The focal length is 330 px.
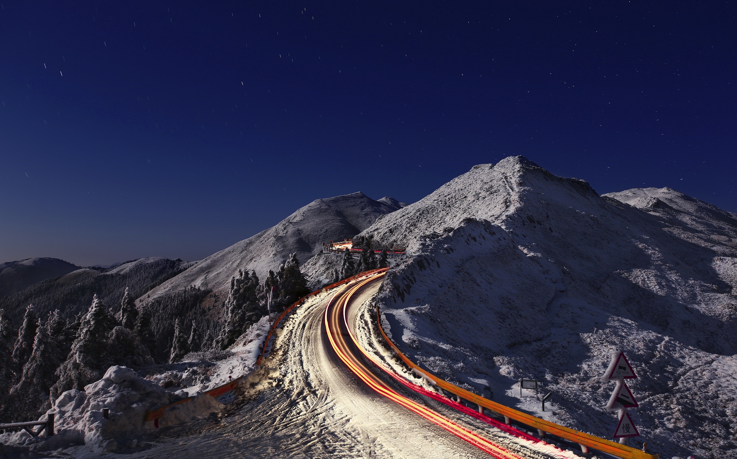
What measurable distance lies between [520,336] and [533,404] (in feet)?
46.9

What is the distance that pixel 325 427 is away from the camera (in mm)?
12828

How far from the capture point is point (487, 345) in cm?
2764

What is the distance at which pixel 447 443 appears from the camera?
36.8 ft

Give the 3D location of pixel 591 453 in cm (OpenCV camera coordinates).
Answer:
(688, 691, 1020)

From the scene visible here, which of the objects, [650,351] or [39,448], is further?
[650,351]

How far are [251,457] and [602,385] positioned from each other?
25.7 meters

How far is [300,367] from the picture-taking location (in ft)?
66.5

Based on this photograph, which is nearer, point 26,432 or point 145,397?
point 26,432

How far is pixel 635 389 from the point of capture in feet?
84.3

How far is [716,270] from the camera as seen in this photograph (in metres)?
58.8

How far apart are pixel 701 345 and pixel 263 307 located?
183ft

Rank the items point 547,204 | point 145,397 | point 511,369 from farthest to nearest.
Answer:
point 547,204
point 511,369
point 145,397

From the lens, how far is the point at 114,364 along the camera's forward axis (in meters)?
28.5

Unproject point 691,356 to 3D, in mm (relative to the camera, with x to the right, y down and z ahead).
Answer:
(30294, 11915, 30969)

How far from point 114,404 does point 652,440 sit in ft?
92.0

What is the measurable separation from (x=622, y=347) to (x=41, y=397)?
53.5 m

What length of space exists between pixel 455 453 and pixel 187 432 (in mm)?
9998

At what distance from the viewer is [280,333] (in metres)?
27.9

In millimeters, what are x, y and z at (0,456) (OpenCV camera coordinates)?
(-10920, 6732, 9789)

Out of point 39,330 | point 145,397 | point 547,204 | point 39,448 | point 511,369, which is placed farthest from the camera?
point 547,204

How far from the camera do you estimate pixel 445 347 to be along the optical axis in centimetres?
2358
